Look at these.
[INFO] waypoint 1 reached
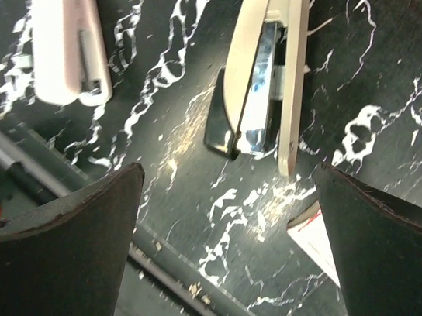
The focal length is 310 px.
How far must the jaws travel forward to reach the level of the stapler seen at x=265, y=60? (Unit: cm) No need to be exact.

9 centimeters

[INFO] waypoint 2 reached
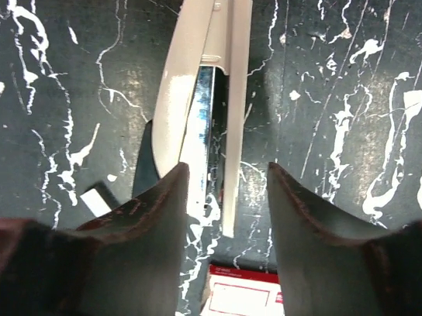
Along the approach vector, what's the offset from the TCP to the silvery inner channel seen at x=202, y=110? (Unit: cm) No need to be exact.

4 centimeters

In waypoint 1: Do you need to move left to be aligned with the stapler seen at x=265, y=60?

no

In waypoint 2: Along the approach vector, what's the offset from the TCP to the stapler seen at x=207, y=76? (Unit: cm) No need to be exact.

5 centimeters

